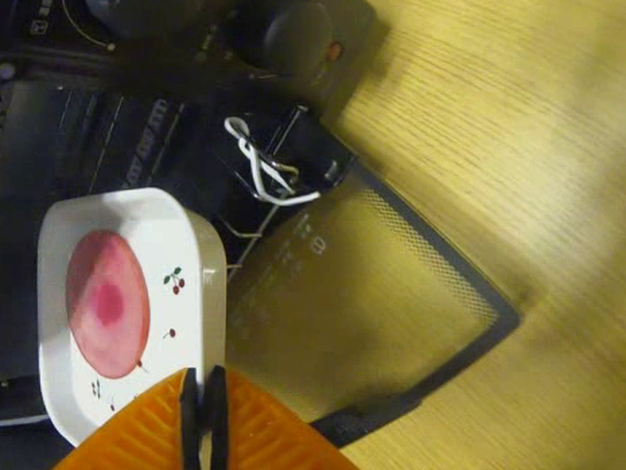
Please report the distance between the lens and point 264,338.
roughly 25cm
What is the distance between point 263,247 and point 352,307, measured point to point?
roughly 7cm
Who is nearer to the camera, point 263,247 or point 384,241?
point 384,241
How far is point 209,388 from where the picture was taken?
roughly 13cm
